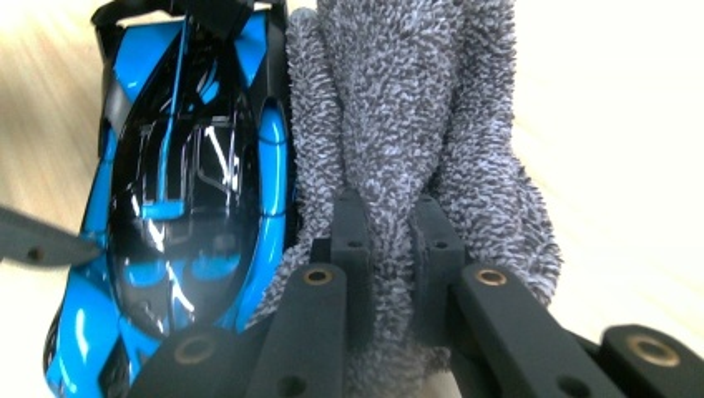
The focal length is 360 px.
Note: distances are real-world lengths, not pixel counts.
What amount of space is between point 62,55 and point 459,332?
7.95 inches

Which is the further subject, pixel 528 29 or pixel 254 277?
pixel 528 29

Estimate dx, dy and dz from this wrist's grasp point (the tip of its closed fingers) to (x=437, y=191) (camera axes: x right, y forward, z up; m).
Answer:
(0.012, -0.025, 0.010)

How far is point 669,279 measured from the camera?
11.2 cm

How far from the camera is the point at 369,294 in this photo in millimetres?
70

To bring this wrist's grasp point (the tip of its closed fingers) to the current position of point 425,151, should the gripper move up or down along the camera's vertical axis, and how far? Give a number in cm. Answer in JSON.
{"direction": "up", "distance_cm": 1.9}

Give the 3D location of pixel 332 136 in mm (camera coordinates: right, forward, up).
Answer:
(-5, 95, 17)

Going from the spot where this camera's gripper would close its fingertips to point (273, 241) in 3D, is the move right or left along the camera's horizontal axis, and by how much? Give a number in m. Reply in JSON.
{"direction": "left", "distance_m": 0.029}

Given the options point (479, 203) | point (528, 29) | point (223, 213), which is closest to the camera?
point (479, 203)

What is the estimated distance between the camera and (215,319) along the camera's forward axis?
0.09 meters

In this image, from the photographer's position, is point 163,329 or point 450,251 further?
point 163,329

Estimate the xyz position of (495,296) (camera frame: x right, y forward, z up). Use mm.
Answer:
(24, 60, -16)

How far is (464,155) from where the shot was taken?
0.282 feet

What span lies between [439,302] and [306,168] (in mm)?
47

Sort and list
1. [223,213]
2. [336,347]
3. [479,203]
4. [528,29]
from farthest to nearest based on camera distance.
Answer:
1. [528,29]
2. [223,213]
3. [479,203]
4. [336,347]

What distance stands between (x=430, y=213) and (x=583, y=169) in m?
0.08

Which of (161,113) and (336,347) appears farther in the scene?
(161,113)

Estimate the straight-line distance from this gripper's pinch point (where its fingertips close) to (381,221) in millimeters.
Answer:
34

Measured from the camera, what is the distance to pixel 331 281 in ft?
0.21

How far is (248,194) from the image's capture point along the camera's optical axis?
0.338 feet

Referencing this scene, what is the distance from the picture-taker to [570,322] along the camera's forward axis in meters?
0.11

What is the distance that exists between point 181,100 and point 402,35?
0.232 ft

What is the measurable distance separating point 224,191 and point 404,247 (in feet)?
0.18

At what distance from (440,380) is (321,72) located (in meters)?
0.09

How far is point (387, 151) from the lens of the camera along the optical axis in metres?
0.08

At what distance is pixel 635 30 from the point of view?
0.15 meters

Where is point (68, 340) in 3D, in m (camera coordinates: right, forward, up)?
(-0.074, 0.095, -0.037)
